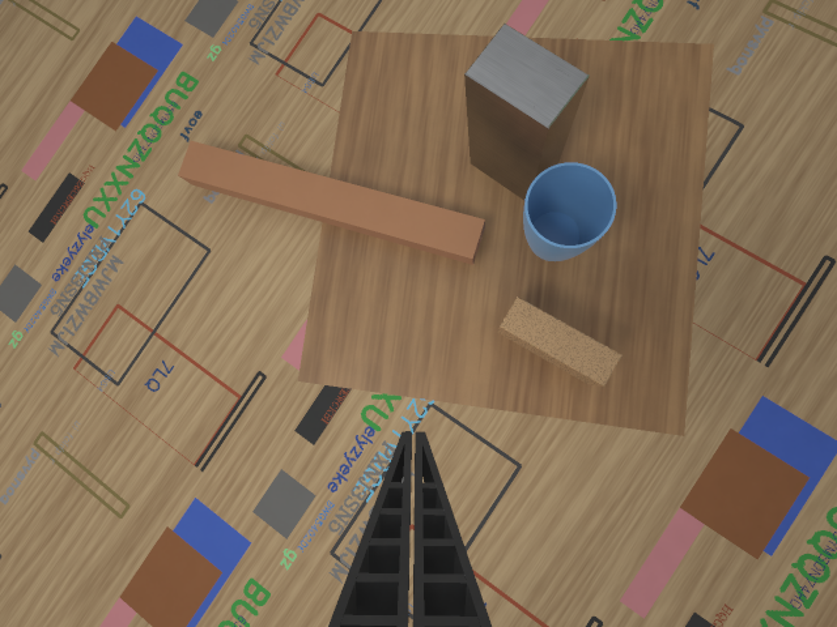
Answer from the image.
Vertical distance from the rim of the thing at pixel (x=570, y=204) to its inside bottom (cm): 7.6 centimeters
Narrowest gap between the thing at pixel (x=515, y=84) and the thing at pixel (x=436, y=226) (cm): 3.8 centimeters
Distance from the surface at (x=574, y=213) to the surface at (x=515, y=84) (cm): 13.8 centimeters
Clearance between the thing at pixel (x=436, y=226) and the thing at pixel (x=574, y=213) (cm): 3.1 centimeters
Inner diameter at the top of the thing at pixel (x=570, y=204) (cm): 5.6 centimeters
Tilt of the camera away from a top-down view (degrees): 10°
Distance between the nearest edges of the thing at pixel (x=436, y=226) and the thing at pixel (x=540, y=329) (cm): 4.8 centimeters
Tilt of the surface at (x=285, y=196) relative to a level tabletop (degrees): 1°
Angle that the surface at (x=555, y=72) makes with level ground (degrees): 0°
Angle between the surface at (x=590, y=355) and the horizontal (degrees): 0°
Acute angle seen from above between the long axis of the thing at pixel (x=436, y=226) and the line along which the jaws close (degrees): 17°
